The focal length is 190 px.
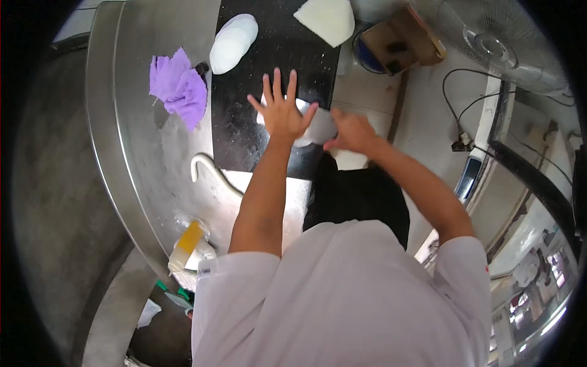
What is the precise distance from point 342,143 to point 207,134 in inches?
14.61

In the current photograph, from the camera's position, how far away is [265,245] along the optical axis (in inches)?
9.62

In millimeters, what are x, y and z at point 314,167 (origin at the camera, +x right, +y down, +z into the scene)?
(38, -69, 536)

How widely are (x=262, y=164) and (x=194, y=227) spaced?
0.58 m

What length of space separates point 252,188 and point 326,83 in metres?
0.30

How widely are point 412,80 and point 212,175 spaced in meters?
1.11

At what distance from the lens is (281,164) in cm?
36.0

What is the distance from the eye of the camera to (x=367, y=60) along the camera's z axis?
31.72 inches

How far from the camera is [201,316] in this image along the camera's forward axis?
160 mm

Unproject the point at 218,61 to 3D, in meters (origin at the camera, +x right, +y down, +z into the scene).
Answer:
(-0.207, -0.326, 0.351)

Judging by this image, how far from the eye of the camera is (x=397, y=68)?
74.0cm

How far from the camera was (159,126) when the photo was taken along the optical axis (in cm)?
48.2

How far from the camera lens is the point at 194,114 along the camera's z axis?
456 millimetres

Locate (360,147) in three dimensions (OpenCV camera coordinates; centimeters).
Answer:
(12.7, -9.4, 37.8)

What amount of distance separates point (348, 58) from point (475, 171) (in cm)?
97.5

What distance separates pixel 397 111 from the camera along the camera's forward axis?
1.04 m

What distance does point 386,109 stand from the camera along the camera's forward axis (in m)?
1.06
